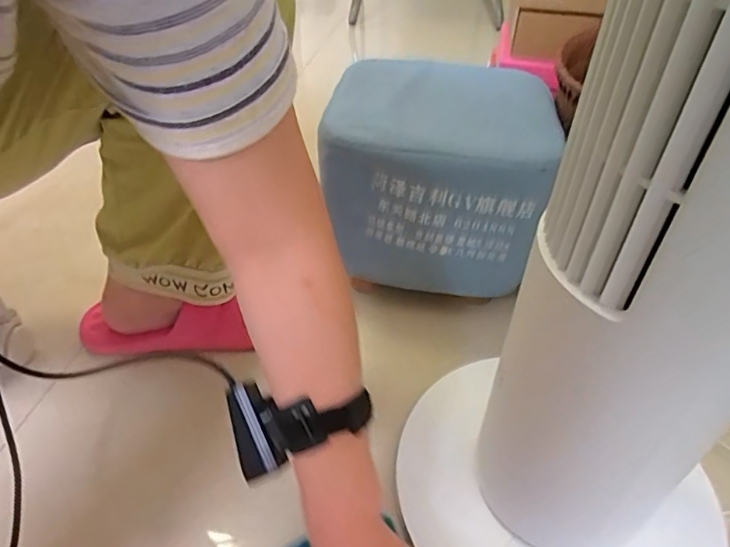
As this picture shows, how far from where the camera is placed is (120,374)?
535 millimetres

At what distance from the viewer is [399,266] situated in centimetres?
60.1

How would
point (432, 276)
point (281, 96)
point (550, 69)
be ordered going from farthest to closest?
point (550, 69), point (432, 276), point (281, 96)

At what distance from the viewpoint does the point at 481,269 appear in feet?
1.939

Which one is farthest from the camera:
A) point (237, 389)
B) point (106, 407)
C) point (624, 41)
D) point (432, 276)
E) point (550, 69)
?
point (550, 69)

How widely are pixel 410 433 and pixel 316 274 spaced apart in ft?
0.960

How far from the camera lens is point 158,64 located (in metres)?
0.224

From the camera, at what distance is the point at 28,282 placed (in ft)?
2.545

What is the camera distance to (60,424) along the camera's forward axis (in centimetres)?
50.8

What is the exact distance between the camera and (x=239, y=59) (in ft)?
0.776

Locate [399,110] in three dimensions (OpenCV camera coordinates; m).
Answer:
(0.040, -0.188, 0.593)

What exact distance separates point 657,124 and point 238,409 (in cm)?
31.1

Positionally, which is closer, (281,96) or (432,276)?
(281,96)

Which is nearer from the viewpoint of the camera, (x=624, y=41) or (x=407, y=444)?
(x=624, y=41)

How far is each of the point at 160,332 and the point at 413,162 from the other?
34.1cm

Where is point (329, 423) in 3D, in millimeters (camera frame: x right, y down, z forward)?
(-23, 98, 339)

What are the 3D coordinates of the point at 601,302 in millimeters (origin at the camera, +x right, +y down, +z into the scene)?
(120, 15, 260)

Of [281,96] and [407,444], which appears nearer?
[281,96]

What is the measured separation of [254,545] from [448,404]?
231mm

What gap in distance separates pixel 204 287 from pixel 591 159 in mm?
390

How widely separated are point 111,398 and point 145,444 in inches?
2.52

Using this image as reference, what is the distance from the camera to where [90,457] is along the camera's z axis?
1.618ft

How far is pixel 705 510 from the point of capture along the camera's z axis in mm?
449
